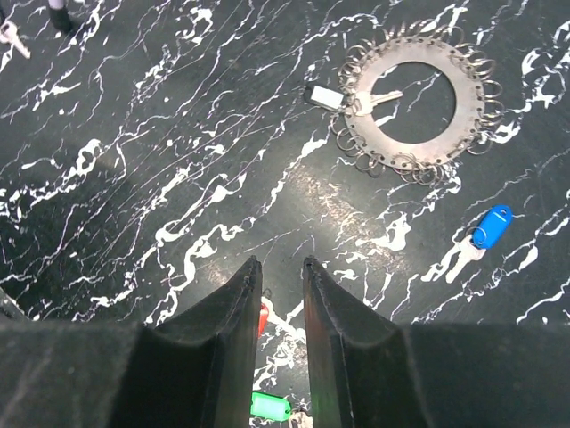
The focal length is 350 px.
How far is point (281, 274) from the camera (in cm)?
36.5
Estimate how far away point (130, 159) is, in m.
0.387
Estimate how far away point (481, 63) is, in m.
0.350
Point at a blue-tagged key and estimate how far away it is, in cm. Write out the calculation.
Location: (493, 225)
Opposite edges: (477, 247), (507, 206)
Span in pixels = √((507 - 477)² + (247 - 206)²) = 51 px
Real span ≈ 5.1 cm
Depth = focal length · real span / span in pixels = 350 · 5.1 / 51 = 35.0 cm
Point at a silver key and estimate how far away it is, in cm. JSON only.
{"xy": [469, 253], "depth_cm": 34.7}
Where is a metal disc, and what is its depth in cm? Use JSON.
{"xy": [438, 53], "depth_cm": 35.6}
